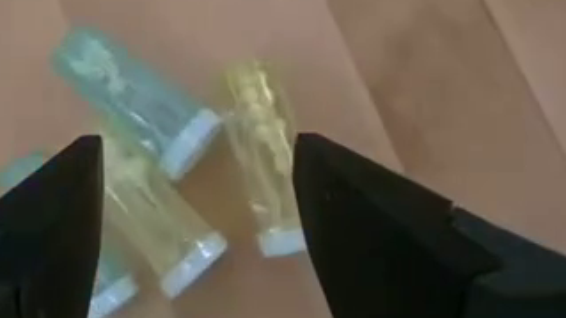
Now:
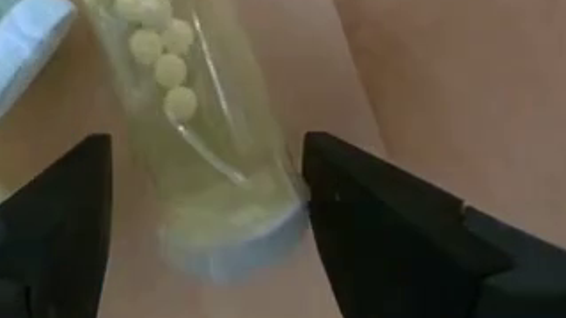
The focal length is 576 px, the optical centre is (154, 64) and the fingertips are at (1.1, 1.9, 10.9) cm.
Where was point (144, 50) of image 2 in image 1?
[262, 135]
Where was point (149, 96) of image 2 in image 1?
[267, 162]
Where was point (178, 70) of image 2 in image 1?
[280, 145]
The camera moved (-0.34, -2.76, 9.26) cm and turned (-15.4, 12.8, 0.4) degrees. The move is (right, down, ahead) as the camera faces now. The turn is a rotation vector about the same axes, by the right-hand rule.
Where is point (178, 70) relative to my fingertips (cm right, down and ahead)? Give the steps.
Match in image 1: (280, 145)
Lens distortion: small
Without the rotation = (280, 145) rotated by (15.4, -12.8, -0.4) degrees = (149, -12)
Parallax in y = -12 - 70 = -82 px
Pixels from centre = -12 - 64 = -76 px
Depth = (focal length · move down - pixels from centre · move ahead) / parallax = (576 · (-2.76) - (-76) · 9.26) / (-82) = (-1589.76 - (-703.76)) / (-82) = -886 / (-82) = 10.8 cm
Right of the camera = (x - centre x) · depth / focal length = (178 - 154) · 10.8 / 576 = 0.5 cm
Down from the camera = (y - centre y) · depth / focal length = (70 - 64) · 10.8 / 576 = 0.1 cm
Offset = (right, down, depth) - fingertips = (0.5, 0.1, 10.8) - (1.1, 1.9, 10.9) = (-0.6, -1.8, -0.1) cm
Between the fingers? maybe
